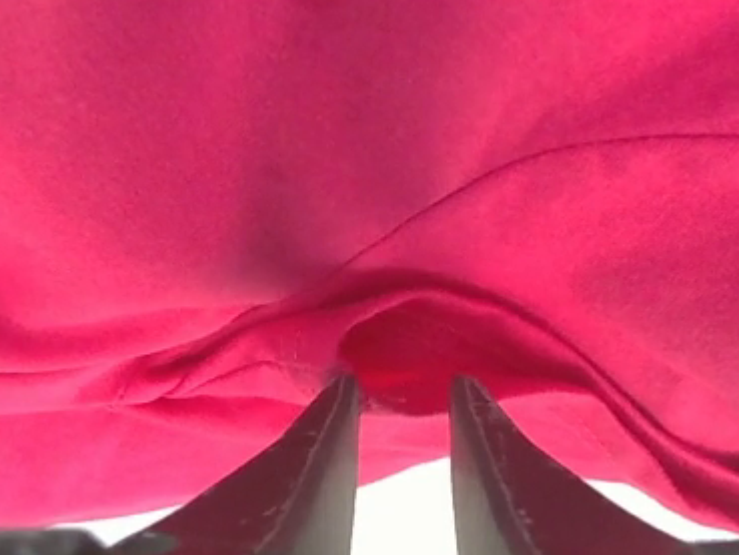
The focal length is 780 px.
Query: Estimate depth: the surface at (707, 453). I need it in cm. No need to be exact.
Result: 18
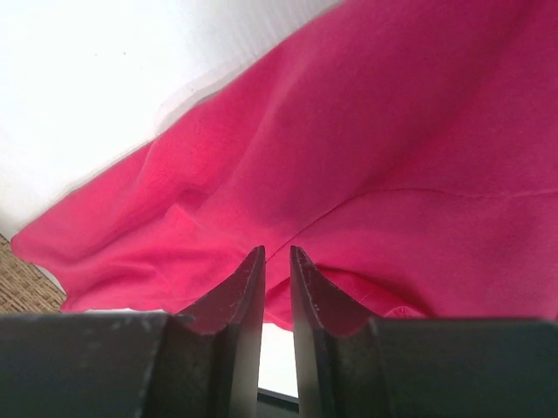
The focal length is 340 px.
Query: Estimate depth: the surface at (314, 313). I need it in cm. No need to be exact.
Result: 8
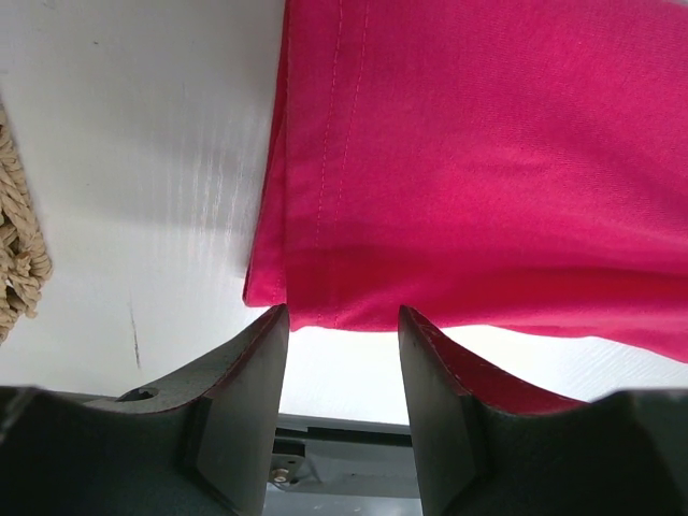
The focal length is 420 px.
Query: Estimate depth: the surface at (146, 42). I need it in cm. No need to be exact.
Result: 12
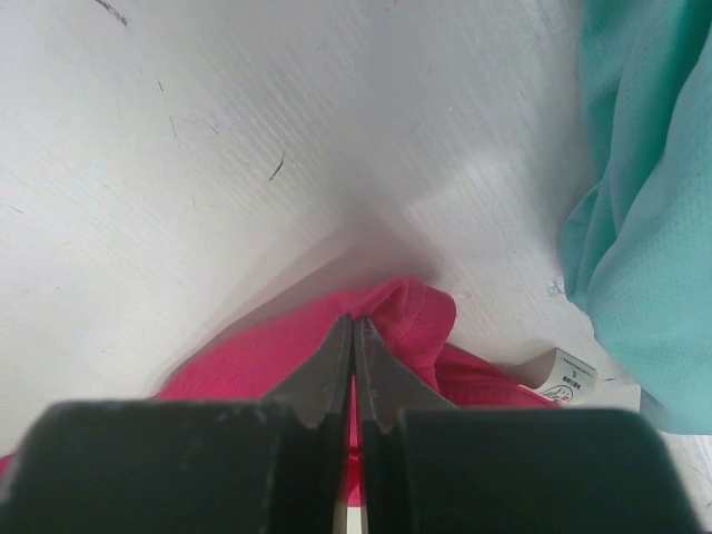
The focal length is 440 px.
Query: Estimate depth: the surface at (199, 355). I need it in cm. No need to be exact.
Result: 25
